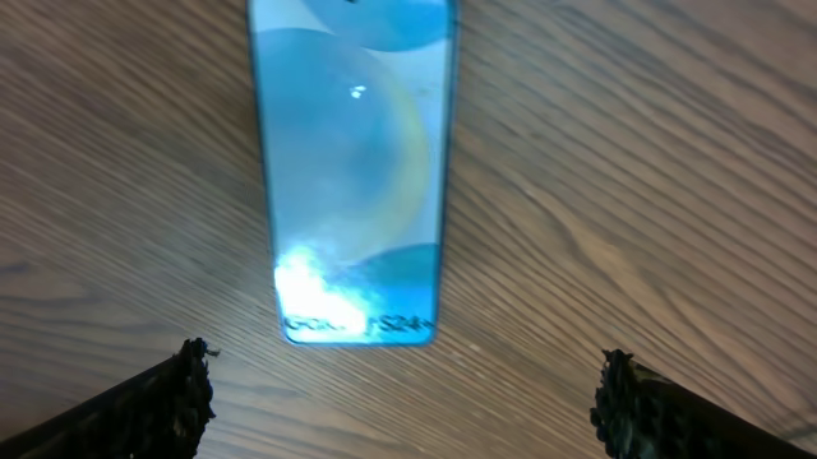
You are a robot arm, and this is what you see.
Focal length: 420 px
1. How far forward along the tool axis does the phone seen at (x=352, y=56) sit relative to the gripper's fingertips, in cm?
9.5cm
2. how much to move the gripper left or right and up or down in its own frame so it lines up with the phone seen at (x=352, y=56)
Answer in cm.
2.0cm to the left, then 6.2cm up
